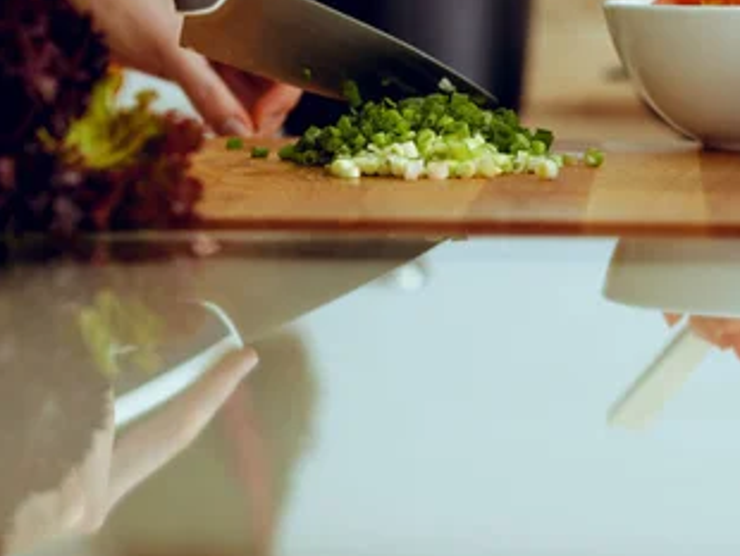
1. What's the distance from my viewpoint to the green onion pile? A rough figure will do. Write numbers in words.
five feet
